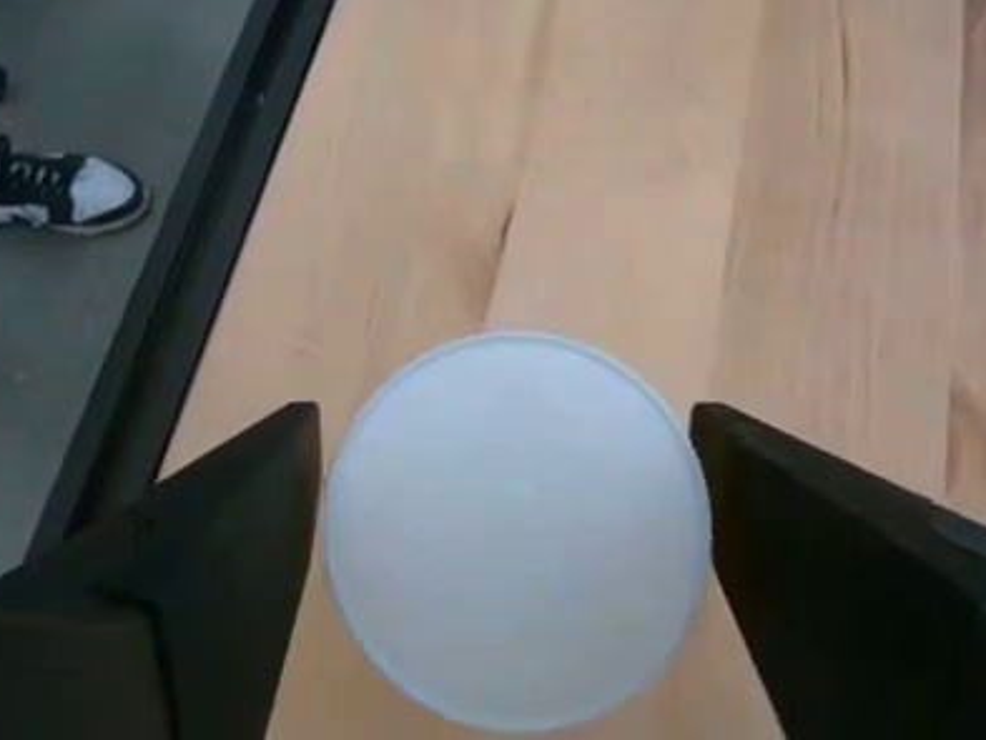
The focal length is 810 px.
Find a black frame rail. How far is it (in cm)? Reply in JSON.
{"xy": [156, 347], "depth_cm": 17.0}
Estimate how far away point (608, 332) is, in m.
0.164
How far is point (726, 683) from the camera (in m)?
0.140
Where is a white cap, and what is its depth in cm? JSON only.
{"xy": [520, 512], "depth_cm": 9.2}
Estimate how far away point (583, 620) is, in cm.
8.9
